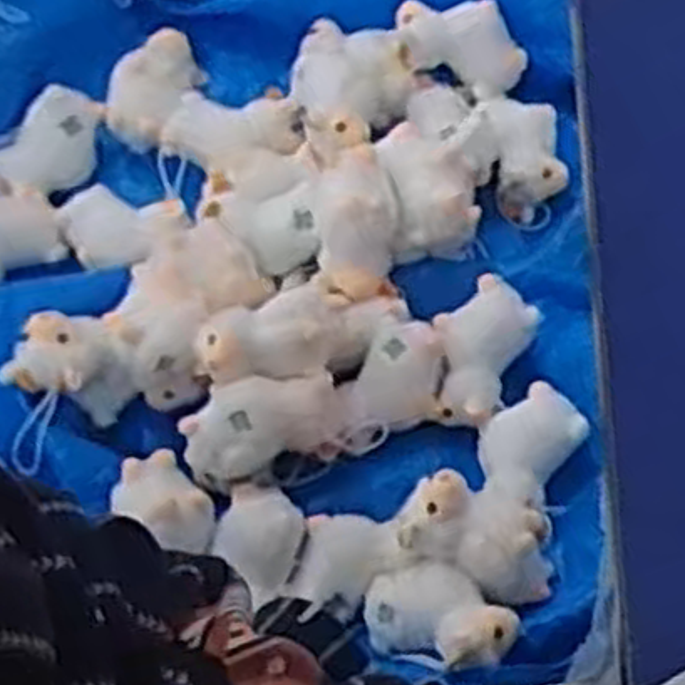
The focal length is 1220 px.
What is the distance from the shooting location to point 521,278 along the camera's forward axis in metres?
1.034

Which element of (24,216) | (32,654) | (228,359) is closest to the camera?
(32,654)

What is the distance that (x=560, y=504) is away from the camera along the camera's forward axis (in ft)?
3.063

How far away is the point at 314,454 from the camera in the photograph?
38.04 inches

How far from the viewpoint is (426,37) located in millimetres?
1096

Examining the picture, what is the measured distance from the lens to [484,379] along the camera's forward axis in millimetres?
964

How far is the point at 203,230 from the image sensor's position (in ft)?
3.267

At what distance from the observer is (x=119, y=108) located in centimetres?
107.5

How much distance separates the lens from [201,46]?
1.138 m

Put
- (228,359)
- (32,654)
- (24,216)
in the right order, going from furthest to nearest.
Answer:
(24,216), (228,359), (32,654)

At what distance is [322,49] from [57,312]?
1.116ft

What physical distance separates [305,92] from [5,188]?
0.264 metres

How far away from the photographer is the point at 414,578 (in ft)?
2.864

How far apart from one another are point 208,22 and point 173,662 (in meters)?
0.862

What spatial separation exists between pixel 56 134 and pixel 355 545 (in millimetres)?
446

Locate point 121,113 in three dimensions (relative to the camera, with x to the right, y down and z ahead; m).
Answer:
(-0.184, -0.193, 1.077)

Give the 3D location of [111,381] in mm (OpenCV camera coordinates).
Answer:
(-170, 30, 934)

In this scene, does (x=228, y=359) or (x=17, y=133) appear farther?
(x=17, y=133)

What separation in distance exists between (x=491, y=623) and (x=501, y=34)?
54.7 centimetres

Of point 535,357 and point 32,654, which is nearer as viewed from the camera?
point 32,654

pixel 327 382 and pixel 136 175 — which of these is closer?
pixel 327 382

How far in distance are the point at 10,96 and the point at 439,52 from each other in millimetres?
366

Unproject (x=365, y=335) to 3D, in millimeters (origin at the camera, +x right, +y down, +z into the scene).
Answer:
(20, -5, 975)
